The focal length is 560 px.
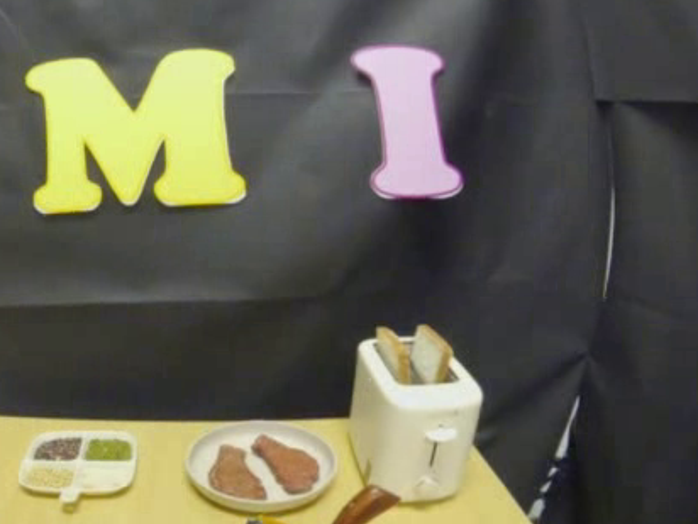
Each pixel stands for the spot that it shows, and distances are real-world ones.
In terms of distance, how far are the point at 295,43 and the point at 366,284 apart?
49.2 centimetres

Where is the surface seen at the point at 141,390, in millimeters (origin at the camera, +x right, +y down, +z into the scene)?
(-354, 256, 870)

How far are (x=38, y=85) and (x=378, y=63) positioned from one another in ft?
1.987

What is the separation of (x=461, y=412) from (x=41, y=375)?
703 millimetres

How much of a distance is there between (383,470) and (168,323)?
46.8 centimetres

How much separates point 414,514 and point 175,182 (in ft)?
2.231

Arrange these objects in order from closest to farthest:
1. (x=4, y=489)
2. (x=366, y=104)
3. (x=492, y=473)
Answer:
(x=4, y=489), (x=492, y=473), (x=366, y=104)

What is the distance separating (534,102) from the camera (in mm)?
1024

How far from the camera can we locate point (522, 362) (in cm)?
107.3

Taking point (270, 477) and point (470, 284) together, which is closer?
point (270, 477)

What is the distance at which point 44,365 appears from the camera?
2.679 ft

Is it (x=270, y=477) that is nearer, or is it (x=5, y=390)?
(x=270, y=477)

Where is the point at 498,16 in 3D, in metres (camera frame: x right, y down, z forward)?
(0.377, -0.557, 0.993)

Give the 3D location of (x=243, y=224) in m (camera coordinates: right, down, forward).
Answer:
(-0.176, -0.070, 0.901)

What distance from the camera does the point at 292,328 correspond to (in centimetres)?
93.7

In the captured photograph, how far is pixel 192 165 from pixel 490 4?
0.742m

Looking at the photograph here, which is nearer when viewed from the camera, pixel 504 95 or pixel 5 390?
pixel 5 390

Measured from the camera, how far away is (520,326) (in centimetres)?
106.0

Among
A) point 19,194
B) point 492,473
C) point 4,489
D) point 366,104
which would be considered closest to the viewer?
point 4,489

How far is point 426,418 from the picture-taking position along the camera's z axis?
60.3cm

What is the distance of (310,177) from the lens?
3.027ft

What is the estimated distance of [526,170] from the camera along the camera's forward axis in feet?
3.375

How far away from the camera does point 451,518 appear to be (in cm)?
60.3
